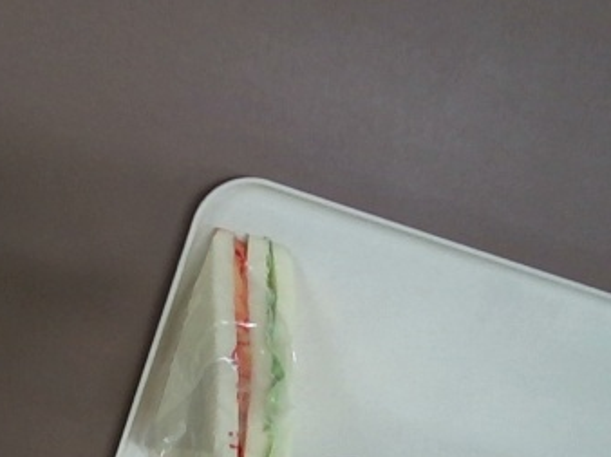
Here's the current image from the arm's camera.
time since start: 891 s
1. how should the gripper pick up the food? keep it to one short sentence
grip it gently by its sides so the soft bread doesn't get squashed.
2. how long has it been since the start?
891 seconds
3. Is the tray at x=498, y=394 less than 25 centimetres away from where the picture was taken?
No
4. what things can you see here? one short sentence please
there's a wrapped sandwich on a white tray, which sits on a plain grey-brown surface.
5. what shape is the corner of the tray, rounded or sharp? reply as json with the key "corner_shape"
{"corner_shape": "rounded"}
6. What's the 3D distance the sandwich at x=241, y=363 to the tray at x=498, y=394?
Around 16.9 centimetres
